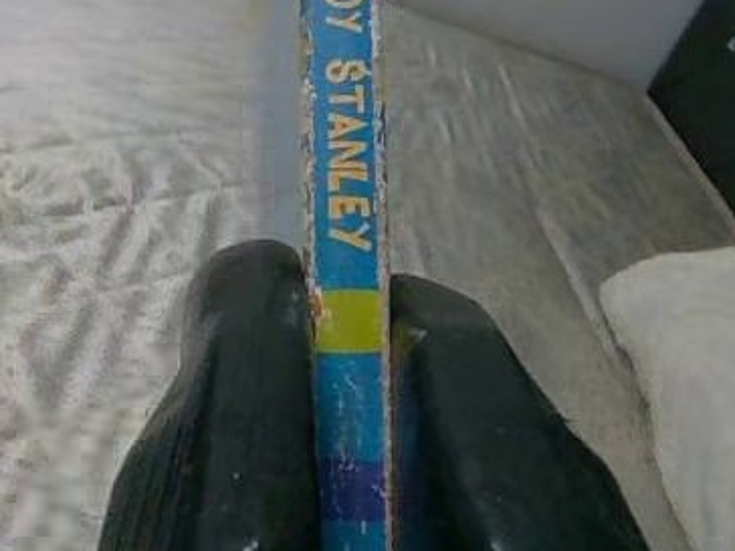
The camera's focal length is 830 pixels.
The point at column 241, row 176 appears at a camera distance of 807 mm.
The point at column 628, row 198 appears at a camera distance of 1131 mm.
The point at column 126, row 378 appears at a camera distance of 557 mm.
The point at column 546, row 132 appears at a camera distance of 1202 mm.
